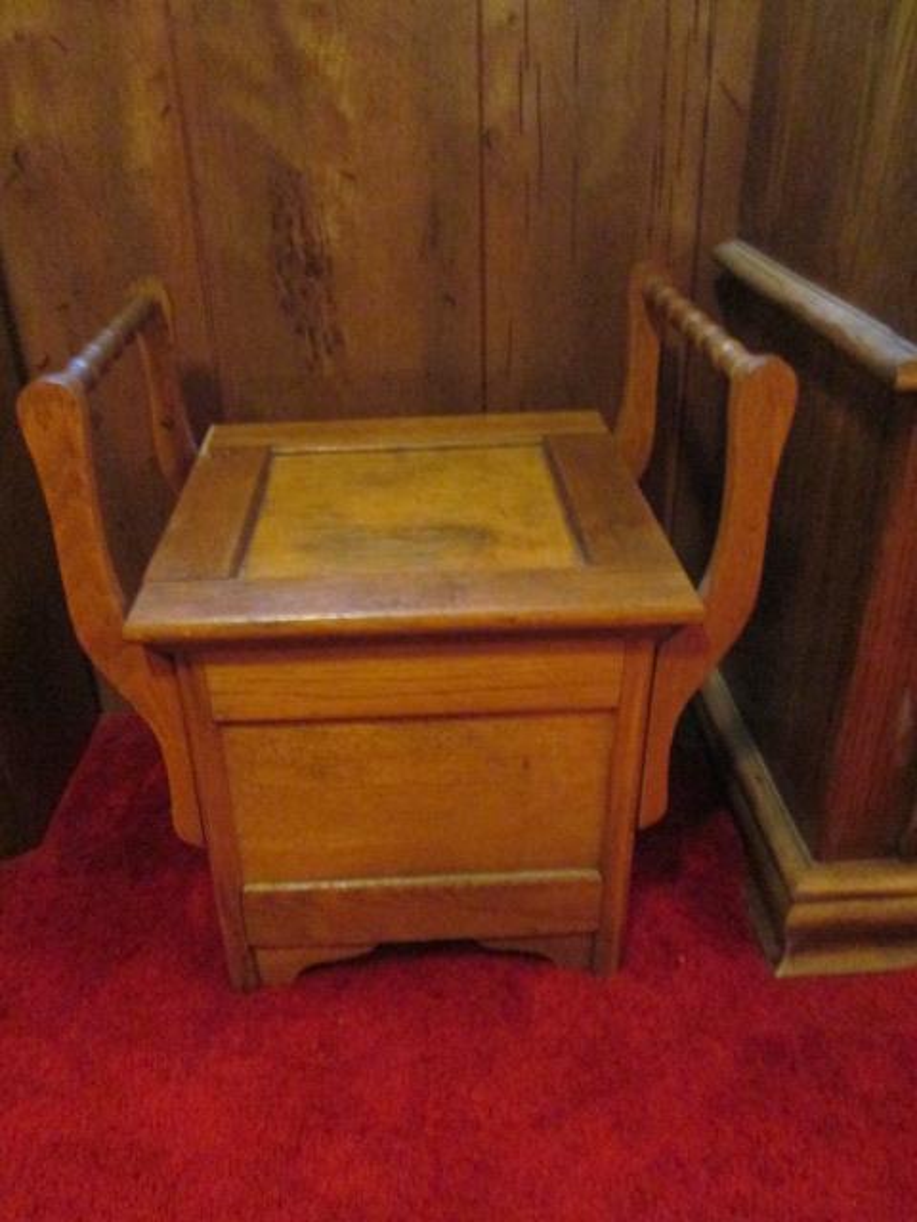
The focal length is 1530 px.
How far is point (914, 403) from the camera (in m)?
1.245
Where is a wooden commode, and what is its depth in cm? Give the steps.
Position in the image: (411, 648)
Endpoints: (96, 659), (738, 631)
Span in the image = sqrt((738 - 96)^2 + (659 - 631)^2) = 643 px
Actual span: about 56.9 cm
Depth = focal length * actual span / span in the image = 1530 * 56.9 / 643 = 135.4 cm
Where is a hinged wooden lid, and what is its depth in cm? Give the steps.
Position in the image: (407, 533)
Endpoints: (161, 545), (654, 527)
Span in the image = sqrt((654 - 161)^2 + (545 - 527)^2) = 493 px
Actual span: about 44.2 cm
Depth = focal length * actual span / span in the image = 1530 * 44.2 / 493 = 137.2 cm
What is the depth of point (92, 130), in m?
1.535
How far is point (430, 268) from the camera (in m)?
1.626
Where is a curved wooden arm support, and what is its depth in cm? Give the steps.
Position in the image: (86, 524)
Endpoints: (94, 340), (182, 837)
Span in the image = sqrt((182 - 94)^2 + (837 - 340)^2) = 505 px
Actual span: about 42.4 cm
Depth = focal length * actual span / span in the image = 1530 * 42.4 / 505 = 128.5 cm
